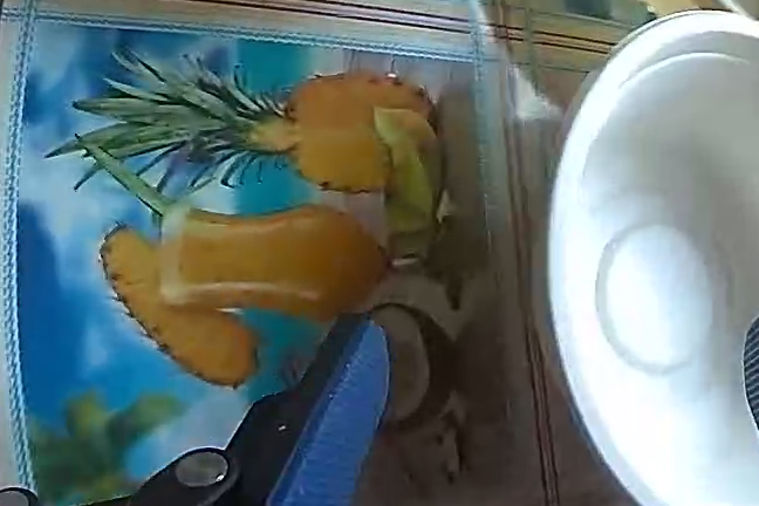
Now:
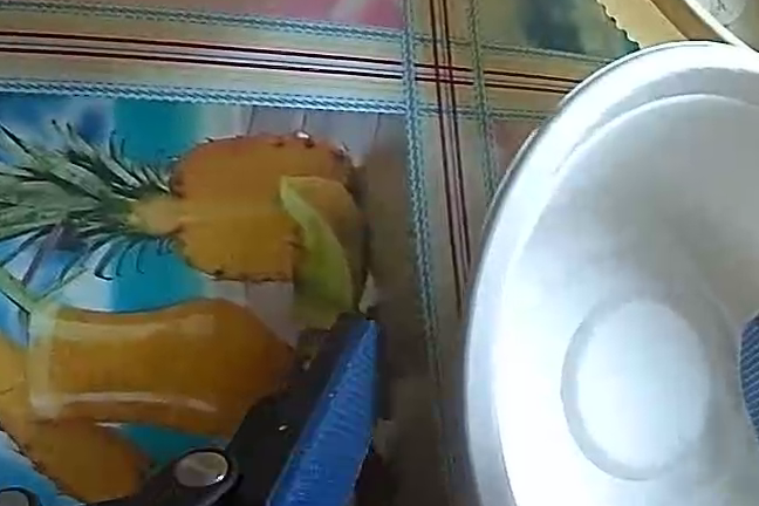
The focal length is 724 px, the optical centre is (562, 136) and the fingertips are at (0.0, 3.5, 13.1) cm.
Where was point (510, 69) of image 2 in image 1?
[554, 31]
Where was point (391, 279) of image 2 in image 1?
[462, 195]
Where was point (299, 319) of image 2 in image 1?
[389, 224]
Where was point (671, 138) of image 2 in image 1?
[687, 90]
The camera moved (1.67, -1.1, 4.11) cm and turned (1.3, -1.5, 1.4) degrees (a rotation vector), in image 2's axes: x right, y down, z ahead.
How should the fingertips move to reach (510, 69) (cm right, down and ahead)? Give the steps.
In image 1: (554, 31)
Lens distortion: small
Without the rotation = (554, 31) rotated by (-1.3, 1.5, -1.4) degrees = (571, 48)
Shift in x = 571 - 510 = 61 px
Pixels from centre = 571 - 562 = 9 px
Depth = (focal length × move right - pixels from centre × move ahead) / shift = (724 × 1.67 - 9 × 4.11) / 61 = (1209.08 - 36.99) / 61 = 1172.09 / 61 = 19.2 cm
Right of the camera = (x - centre x) × depth / focal length = (510 - 562) × 19.2 / 724 = -1.4 cm
Down from the camera = (y - centre y) × depth / focal length = (69 - 136) × 19.2 / 724 = -1.8 cm
Offset = (right, down, depth) - fingertips = (-1.4, -1.8, 19.2) - (0.0, 3.5, 13.1) = (-1.4, -5.3, 6.1) cm
Between the fingers? no
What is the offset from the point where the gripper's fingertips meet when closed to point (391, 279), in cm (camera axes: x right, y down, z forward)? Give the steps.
In image 1: (462, 195)
Lens distortion: small
Without the rotation = (462, 195) rotated by (-1.3, 1.5, -1.4) degrees = (483, 214)
Shift in x = 483 - 391 = 92 px
Pixels from centre = 483 - 562 = -79 px
Depth = (focal length × move right - pixels from centre × move ahead) / shift = (724 × 1.67 - (-79) × 4.11) / 92 = (1209.08 - (-324.69)) / 92 = 1533.77 / 92 = 16.7 cm
Right of the camera ≈ -4.1 cm
Down from the camera ≈ 3.4 cm
Offset = (right, down, depth) - fingertips = (-4.1, 3.4, 16.7) - (0.0, 3.5, 13.1) = (-4.1, -0.1, 3.6) cm
Between the fingers? no
